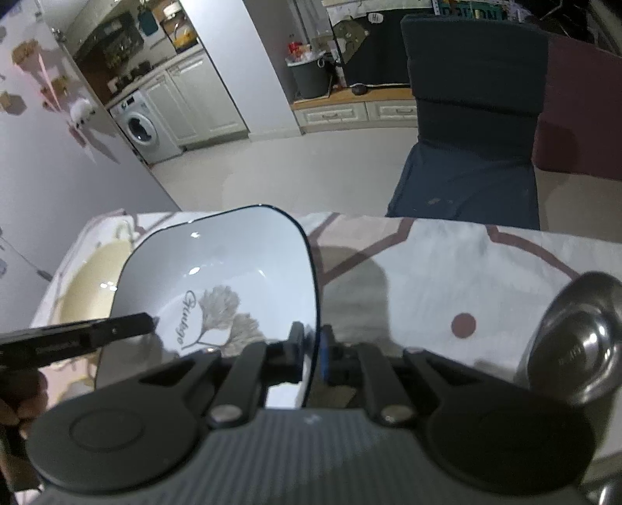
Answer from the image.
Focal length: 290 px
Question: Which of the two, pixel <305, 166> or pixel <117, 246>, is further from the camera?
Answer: pixel <305, 166>

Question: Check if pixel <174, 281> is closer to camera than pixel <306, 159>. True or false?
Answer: true

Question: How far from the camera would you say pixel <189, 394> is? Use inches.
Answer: 2.4 in

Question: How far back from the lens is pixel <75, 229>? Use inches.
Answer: 30.4 in

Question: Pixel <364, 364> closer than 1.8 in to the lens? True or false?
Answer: false

